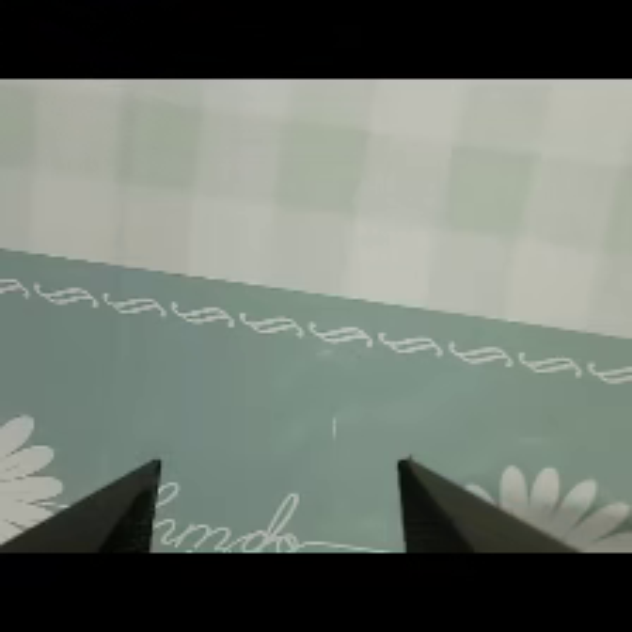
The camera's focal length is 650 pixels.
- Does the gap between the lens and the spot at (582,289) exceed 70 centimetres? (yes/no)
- No.
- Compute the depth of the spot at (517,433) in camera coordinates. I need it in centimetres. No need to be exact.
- 33 centimetres.
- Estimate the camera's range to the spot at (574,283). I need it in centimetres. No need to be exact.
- 32 centimetres.
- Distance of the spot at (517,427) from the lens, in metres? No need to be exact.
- 0.33 metres.
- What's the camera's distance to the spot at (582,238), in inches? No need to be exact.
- 12 inches.
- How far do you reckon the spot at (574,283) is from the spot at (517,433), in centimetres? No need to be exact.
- 8 centimetres.
